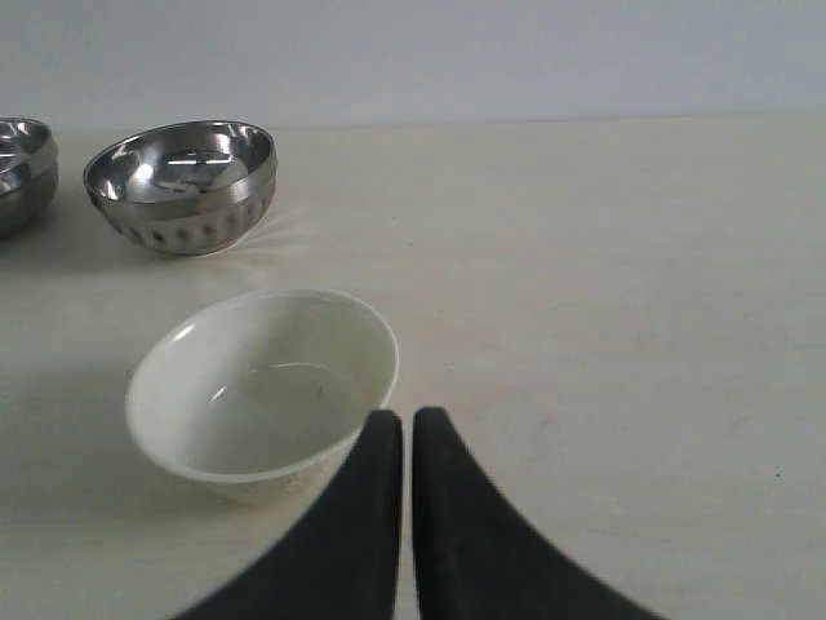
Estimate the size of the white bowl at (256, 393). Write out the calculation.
Actual span ≈ 12.3 cm
Edge pixels: (150, 458), (379, 315)
Span in pixels = √((379 - 150)² + (458 - 315)²) = 270 px
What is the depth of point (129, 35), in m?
0.656
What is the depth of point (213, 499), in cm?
31.3
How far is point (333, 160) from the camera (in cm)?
62.8
